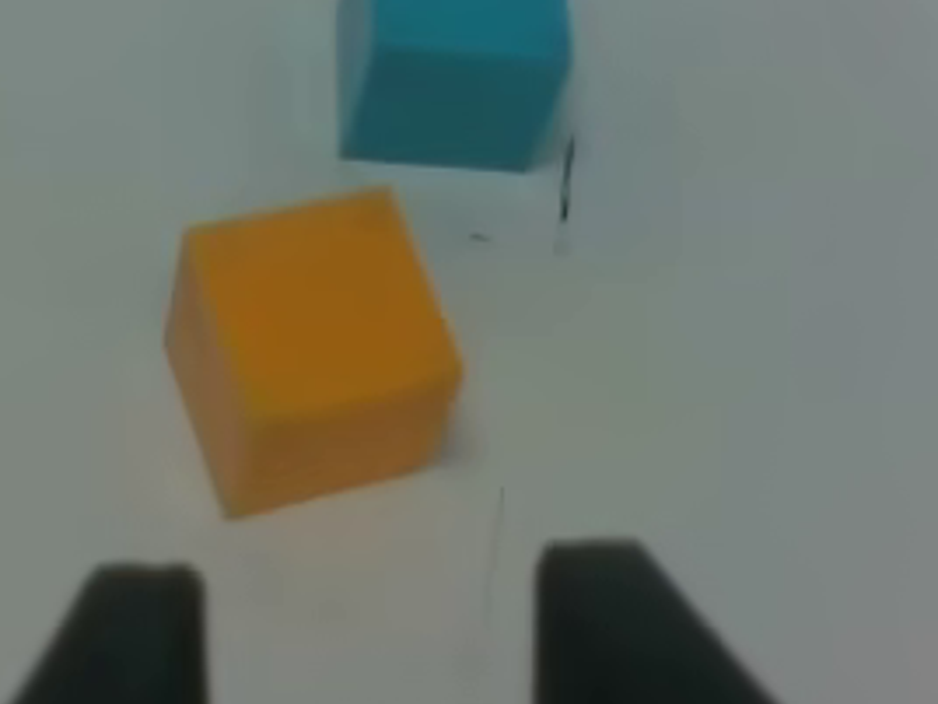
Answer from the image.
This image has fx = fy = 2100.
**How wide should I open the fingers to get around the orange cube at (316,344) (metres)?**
0.052 metres

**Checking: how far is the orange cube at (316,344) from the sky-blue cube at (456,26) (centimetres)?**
8.0 centimetres

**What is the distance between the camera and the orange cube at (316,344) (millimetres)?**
368 millimetres

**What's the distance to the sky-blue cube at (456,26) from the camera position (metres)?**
0.415 metres

